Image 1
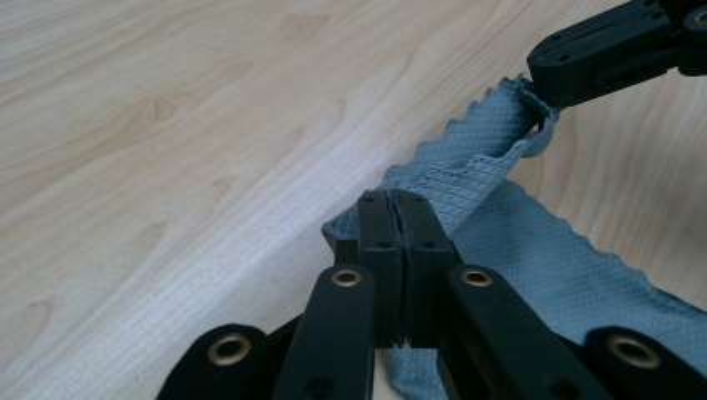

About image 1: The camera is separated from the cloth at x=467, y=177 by 12.1 centimeters.
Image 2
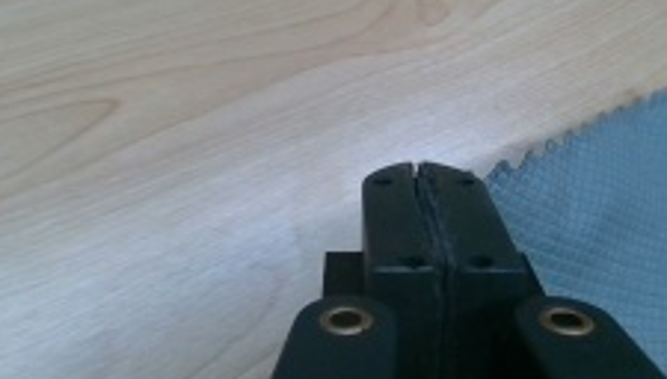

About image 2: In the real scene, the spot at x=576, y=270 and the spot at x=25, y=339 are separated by 13.9 centimeters, point to point.
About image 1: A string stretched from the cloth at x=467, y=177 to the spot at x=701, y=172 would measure 19.7 centimeters.
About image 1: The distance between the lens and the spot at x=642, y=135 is 22.6 centimeters.
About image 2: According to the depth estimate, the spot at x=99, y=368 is 14.7 centimeters from the camera.
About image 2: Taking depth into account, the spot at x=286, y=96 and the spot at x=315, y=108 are 0.9 centimeters apart.
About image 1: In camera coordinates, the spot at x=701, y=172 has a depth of 21.7 centimeters.
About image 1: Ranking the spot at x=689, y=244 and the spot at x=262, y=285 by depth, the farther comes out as the spot at x=689, y=244.
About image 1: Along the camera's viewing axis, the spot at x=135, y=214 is 16.6 centimeters out.
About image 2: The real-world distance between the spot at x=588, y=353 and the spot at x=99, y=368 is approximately 11.5 centimeters.
